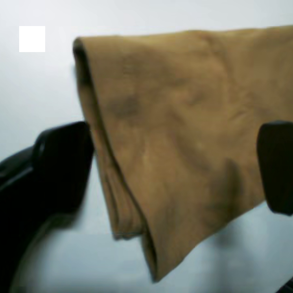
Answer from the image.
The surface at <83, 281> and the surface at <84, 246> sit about 2 centimeters from each other.
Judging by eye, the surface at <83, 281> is 12 centimeters from the camera.
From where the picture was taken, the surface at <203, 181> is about 14 centimeters away.
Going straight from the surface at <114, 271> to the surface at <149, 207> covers 4 centimeters.
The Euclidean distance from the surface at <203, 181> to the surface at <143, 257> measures 6 centimeters.
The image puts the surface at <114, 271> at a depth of 13 centimeters.
